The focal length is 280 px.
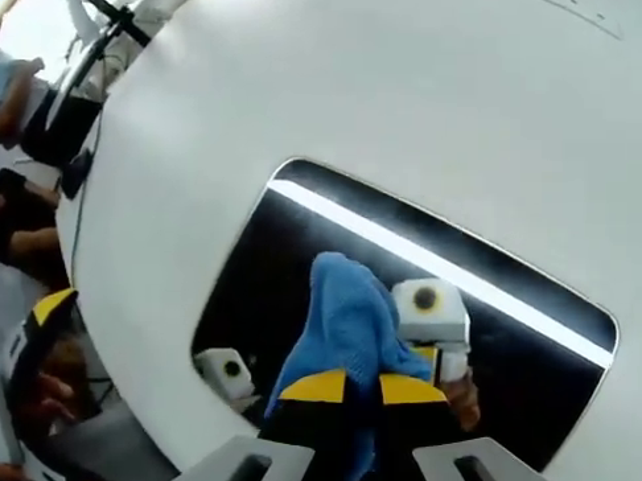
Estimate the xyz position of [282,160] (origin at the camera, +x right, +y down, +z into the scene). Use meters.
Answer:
(-0.026, -0.053, 0.179)

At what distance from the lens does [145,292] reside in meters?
0.207

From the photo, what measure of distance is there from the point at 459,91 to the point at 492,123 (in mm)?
31

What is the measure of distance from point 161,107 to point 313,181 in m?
0.251

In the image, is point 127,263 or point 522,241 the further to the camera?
point 127,263

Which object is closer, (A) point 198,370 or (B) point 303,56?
(A) point 198,370

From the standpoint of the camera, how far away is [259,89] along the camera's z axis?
206 mm

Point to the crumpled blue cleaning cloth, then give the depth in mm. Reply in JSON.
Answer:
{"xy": [342, 319], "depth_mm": 109}

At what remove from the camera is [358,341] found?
10.5 cm

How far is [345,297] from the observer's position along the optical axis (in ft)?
0.362

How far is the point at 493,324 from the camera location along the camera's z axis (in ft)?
0.362

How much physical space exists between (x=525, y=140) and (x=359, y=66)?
0.413ft

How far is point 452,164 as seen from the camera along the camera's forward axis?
13.8 cm

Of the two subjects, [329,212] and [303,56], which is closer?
[329,212]

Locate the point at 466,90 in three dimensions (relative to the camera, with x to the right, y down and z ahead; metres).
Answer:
(0.091, -0.098, 0.143)

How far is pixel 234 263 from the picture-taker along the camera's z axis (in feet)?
0.555

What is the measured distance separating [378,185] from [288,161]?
59 mm

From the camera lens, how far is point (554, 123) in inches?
4.64
